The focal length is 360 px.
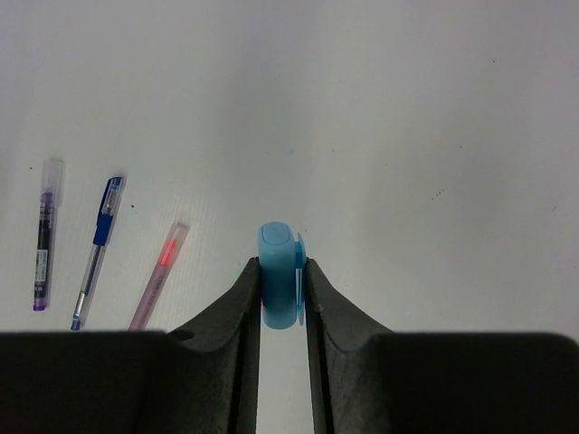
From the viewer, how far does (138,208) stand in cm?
32.9

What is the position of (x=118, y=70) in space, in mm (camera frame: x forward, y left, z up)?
(327, 157, 138)

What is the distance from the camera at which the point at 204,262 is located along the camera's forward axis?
32.9 centimetres

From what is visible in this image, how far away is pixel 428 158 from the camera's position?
32.3cm

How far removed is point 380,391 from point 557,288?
0.380m

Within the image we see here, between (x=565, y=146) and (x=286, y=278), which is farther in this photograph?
(x=565, y=146)

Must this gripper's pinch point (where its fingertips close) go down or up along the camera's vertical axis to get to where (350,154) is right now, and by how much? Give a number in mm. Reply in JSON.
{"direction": "up", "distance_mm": 79}

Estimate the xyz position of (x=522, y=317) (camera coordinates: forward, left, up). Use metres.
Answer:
(0.325, -0.218, -0.093)

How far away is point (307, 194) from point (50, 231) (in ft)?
0.796

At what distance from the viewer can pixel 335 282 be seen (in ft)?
1.073

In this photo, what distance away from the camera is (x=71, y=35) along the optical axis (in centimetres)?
32.7

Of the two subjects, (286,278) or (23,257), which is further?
(23,257)

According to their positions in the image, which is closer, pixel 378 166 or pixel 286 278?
pixel 286 278

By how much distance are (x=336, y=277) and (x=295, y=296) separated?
0.192 meters

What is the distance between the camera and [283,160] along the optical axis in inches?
12.81

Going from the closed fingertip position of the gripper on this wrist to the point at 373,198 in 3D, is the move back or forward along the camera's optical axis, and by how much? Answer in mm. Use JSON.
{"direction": "forward", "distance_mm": 175}

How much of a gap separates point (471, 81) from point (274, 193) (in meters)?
0.207

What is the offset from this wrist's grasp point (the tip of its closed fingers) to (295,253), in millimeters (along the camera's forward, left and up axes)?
(-12, -5, 7)

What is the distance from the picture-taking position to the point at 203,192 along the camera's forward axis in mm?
328

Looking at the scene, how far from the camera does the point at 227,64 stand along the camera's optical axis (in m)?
0.324

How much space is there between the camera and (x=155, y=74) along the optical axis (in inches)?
12.83

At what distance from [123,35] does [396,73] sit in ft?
0.838

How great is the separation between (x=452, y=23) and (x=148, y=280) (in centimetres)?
36.7

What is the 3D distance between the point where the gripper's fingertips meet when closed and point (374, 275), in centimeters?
19.8

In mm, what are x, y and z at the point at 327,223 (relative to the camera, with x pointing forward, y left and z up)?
(326, -37, -5)
